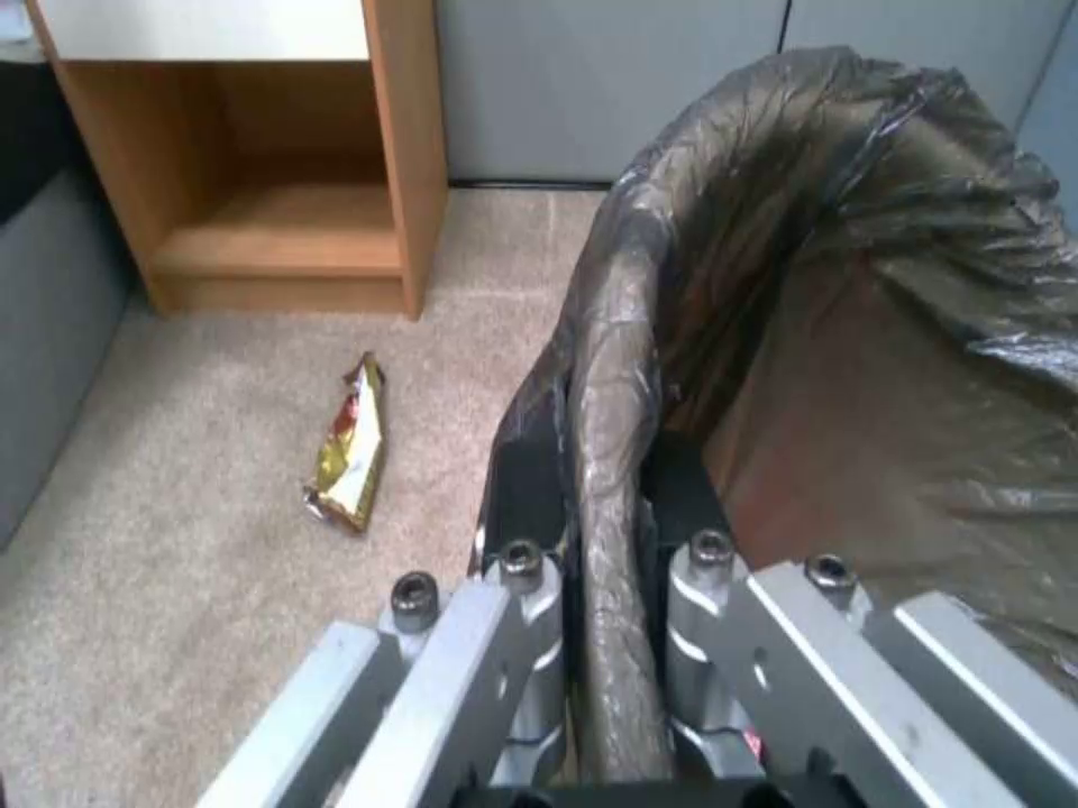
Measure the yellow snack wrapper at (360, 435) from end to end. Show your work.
Real size ~ 17.8 cm
Opposite edges: (334, 515), (382, 374)
Size in pixels = sqrt((382 - 334)**2 + (515 - 374)**2) = 149 px
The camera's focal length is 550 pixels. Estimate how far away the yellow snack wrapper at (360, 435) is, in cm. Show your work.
Distance = focal length * real size / size in pixels = 550 * 17.8 / 149 = 65.7 cm
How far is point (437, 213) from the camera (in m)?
0.945
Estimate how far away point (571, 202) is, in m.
1.053
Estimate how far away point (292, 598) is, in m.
0.561
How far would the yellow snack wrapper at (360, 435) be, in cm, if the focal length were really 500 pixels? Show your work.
Distance = focal length * real size / size in pixels = 500 * 17.8 / 149 = 59.7 cm
